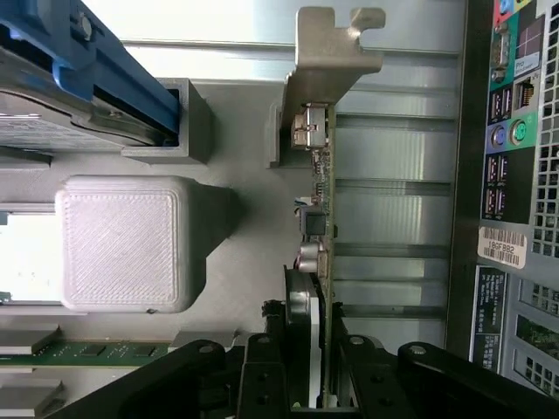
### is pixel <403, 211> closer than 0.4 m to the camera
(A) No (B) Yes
B

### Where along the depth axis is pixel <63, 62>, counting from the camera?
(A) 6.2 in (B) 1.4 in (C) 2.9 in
C

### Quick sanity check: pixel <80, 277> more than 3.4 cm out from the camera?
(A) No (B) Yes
B

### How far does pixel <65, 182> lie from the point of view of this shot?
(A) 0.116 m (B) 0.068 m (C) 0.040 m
B

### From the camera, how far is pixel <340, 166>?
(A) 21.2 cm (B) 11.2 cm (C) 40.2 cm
A

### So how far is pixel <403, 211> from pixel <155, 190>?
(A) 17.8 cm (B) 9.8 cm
A

